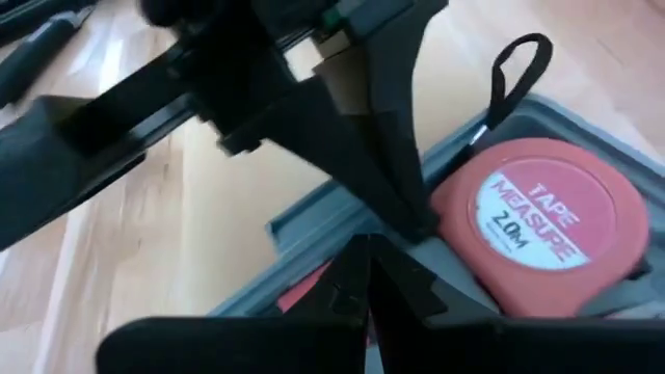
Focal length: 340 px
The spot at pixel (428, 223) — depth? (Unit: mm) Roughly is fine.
129 mm

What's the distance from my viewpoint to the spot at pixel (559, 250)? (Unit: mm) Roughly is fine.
114 mm

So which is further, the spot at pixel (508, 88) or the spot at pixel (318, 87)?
the spot at pixel (508, 88)

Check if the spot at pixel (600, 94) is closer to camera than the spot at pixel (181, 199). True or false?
true

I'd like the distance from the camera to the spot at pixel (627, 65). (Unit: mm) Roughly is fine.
153 mm

